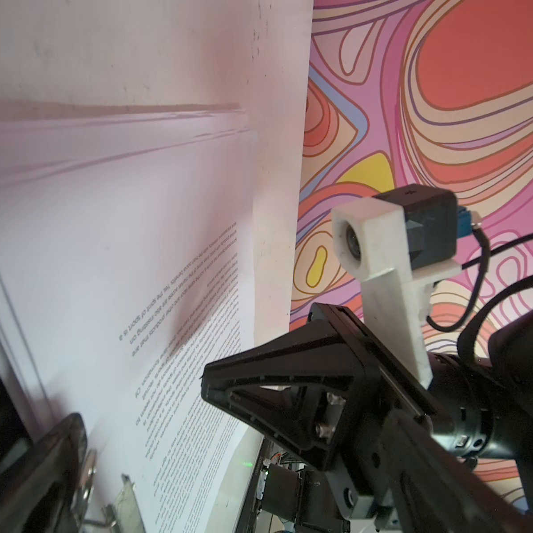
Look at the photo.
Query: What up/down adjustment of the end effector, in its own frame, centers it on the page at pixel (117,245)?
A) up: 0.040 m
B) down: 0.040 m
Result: A)
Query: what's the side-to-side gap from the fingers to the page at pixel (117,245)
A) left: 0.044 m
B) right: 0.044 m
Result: A)
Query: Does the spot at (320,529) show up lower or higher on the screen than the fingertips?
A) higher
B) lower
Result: B)
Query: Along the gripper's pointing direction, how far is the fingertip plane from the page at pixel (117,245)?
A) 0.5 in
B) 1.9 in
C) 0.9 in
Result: B)
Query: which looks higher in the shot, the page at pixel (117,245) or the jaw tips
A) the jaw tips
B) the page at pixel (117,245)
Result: B)
